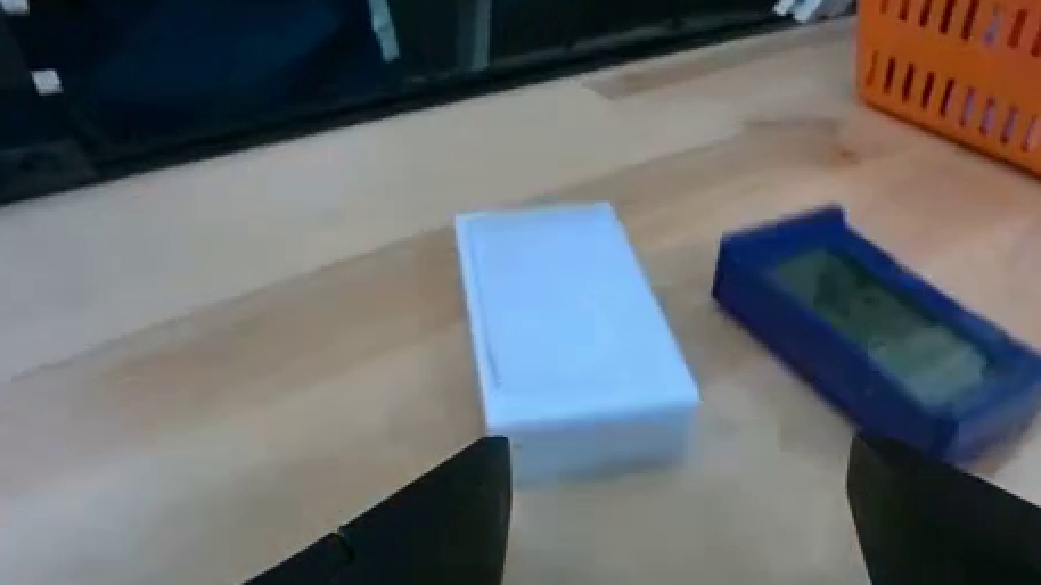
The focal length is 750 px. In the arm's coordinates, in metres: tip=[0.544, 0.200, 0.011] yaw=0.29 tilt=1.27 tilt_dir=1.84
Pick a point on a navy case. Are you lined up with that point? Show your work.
Navy case: pixel (957, 426)
Going straight down, the gripper lands at: (689, 536)
Error right in the picture ≈ 0.043 m
Error up in the picture ≈ 0.013 m
Picture right, in the arm's axes = (cos(yaw), sin(yaw)) = (cos(0.29), sin(0.29)) = (0.958, 0.286)
Picture up, in the arm's axes = (-sin(yaw), cos(yaw)) = (-0.286, 0.958)
Move = error right × picture right + error up × picture up = 0.043 × (0.958, 0.286) + 0.013 × (-0.286, 0.958) = (0.037, 0.025) m
Target = tip + move = (0.544, 0.200) + (0.037, 0.025) = (0.581, 0.225) m
Distance to move = √(0.037² + 0.025²) = 0.045 m
Lined up (within 0.02 m)? 0.045 ≥ 0.02, so no
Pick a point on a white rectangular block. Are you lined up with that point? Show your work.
White rectangular block: pixel (588, 388)
Going straight down, the gripper lands at: (689, 536)
Error right in the picture ≈ -0.018 m
Error up in the picture ≈ 0.015 m
Picture right, in the arm's axes = (cos(yaw), sin(yaw)) = (cos(0.29), sin(0.29)) = (0.958, 0.286)
Picture up, in the arm's axes = (-sin(yaw), cos(yaw)) = (-0.286, 0.958)
Move = error right × picture right + error up × picture up = -0.018 × (0.958, 0.286) + 0.015 × (-0.286, 0.958) = (-0.022, 0.009) m
Target = tip + move = (0.544, 0.200) + (-0.022, 0.009) = (0.522, 0.209) m
Distance to move = √((-0.022)² + 0.009²) = 0.024 m
Lined up (within 0.02 m)? 0.024 ≥ 0.02, so no
